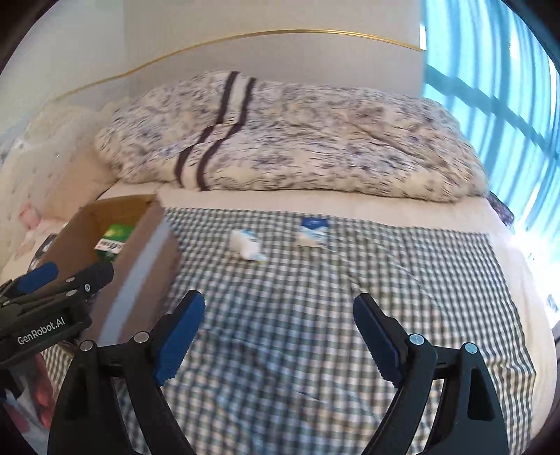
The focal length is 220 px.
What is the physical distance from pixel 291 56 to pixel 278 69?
103mm

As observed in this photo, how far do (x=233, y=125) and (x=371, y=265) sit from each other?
661mm

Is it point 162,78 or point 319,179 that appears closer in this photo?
point 319,179

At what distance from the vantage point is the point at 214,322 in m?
0.282

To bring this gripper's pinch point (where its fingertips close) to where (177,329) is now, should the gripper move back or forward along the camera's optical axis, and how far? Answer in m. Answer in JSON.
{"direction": "back", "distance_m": 0.052}

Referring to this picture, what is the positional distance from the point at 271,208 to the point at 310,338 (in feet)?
1.015

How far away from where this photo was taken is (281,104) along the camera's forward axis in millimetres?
769

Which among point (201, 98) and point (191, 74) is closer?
point (201, 98)

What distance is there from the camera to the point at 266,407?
191 millimetres

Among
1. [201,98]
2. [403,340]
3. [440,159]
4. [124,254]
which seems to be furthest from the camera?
[201,98]

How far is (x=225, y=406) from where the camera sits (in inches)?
7.50

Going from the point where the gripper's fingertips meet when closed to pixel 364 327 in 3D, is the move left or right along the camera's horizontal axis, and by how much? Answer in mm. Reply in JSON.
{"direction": "right", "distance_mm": 40}

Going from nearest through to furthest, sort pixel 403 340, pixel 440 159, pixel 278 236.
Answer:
1. pixel 403 340
2. pixel 278 236
3. pixel 440 159

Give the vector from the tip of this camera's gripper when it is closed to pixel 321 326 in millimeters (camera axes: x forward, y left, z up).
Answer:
(145, -56, -89)

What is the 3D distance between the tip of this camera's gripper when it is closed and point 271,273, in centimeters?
22.3

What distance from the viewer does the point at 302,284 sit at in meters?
0.329

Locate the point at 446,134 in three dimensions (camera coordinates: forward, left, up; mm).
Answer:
(505, -560, 340)

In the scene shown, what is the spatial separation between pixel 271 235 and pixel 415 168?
405mm

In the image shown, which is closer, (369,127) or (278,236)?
(278,236)

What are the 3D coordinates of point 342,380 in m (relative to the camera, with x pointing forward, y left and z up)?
(0.213, -0.077, -0.178)

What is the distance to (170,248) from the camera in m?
0.328

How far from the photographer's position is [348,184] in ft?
1.630

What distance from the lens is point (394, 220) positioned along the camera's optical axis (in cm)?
43.1

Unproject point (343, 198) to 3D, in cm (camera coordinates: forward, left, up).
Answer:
(50.2, -15.5, 8.7)

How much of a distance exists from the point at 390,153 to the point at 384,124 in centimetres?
15.0

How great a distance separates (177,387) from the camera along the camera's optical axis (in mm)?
204

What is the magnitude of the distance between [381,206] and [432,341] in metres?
0.333
